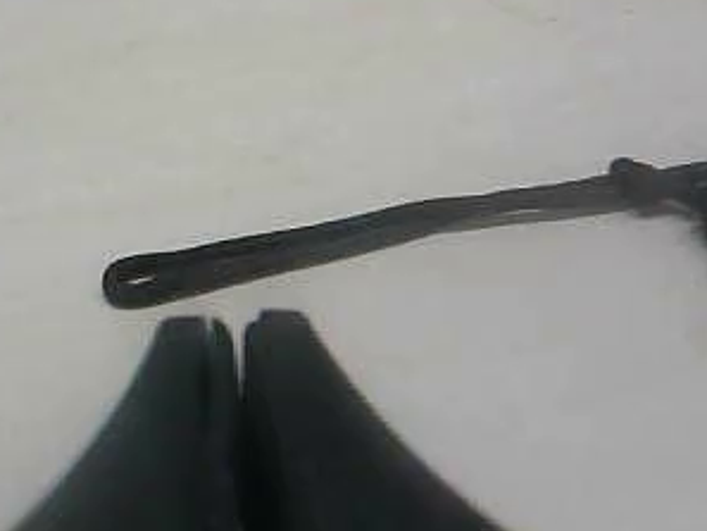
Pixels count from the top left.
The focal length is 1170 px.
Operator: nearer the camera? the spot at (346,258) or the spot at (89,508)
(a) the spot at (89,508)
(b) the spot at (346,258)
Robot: a
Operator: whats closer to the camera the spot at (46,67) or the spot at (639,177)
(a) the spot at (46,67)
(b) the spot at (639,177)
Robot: b
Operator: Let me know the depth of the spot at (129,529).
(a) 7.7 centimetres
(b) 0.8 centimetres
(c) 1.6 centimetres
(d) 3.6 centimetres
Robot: a
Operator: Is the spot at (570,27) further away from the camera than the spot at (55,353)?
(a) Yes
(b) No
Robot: a
